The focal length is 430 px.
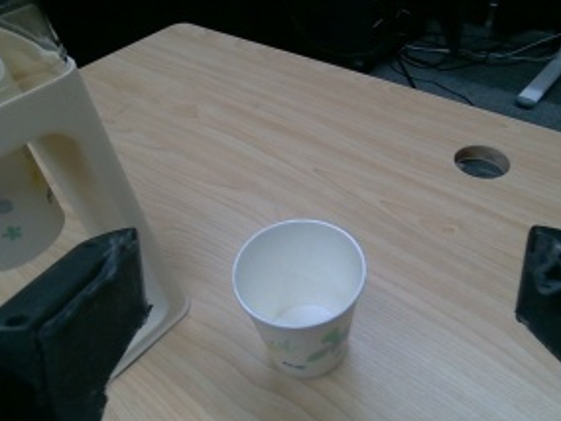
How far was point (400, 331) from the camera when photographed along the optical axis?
0.935ft

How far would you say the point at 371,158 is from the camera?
1.361 ft

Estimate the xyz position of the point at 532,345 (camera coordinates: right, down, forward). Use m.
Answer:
(0.161, 0.086, 0.268)

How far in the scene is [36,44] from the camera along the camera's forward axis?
0.587 feet

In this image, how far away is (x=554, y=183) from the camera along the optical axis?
365 millimetres

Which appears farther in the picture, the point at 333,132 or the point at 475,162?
the point at 333,132

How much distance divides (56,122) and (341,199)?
0.806ft

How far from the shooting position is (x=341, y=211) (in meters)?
0.369

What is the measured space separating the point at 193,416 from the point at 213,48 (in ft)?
1.705

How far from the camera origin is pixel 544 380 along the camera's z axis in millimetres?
252

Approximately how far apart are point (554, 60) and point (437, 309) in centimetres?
190.3

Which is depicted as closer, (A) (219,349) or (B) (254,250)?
(B) (254,250)

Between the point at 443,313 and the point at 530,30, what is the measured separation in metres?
2.167

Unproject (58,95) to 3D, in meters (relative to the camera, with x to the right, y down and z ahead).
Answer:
(-0.095, -0.049, 0.184)

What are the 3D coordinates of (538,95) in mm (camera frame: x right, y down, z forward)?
(961, -429, 1559)

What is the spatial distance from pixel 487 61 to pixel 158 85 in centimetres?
170.0

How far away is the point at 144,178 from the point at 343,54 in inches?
58.35

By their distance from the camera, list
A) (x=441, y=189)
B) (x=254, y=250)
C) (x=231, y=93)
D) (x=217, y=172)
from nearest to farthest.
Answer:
(x=254, y=250) → (x=441, y=189) → (x=217, y=172) → (x=231, y=93)

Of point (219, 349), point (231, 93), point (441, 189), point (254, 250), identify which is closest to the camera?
point (254, 250)

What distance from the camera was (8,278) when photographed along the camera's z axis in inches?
13.98

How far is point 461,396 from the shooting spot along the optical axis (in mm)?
251

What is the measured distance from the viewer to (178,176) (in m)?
0.427

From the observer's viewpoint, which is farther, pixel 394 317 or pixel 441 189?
pixel 441 189
